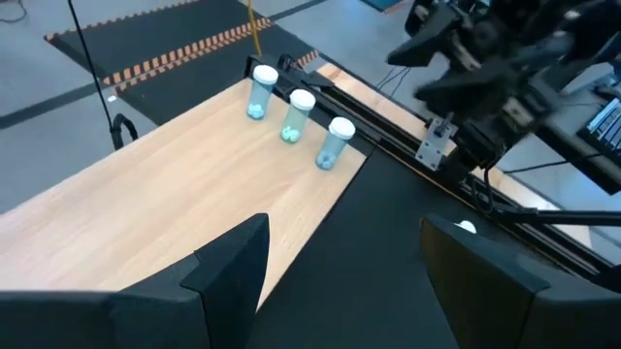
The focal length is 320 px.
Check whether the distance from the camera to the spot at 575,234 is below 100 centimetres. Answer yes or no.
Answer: yes
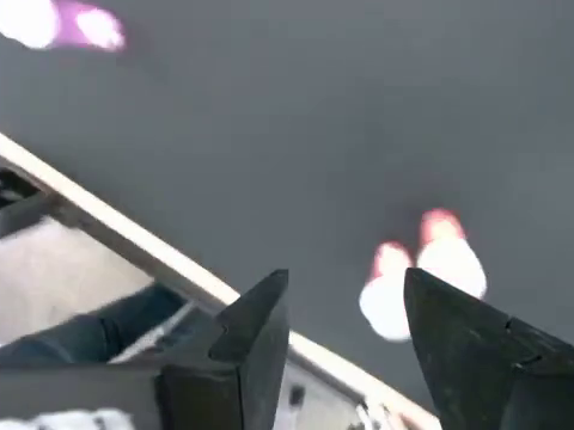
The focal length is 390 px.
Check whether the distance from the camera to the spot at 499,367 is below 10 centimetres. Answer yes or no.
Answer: yes
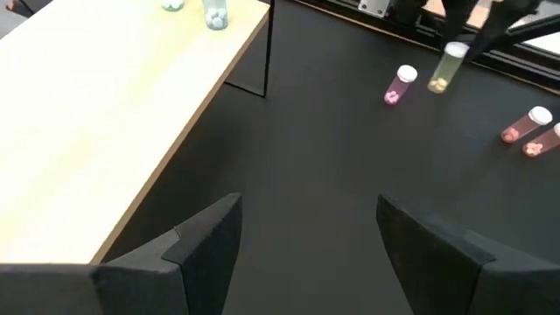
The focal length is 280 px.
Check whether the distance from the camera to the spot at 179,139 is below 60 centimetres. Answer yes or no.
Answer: yes
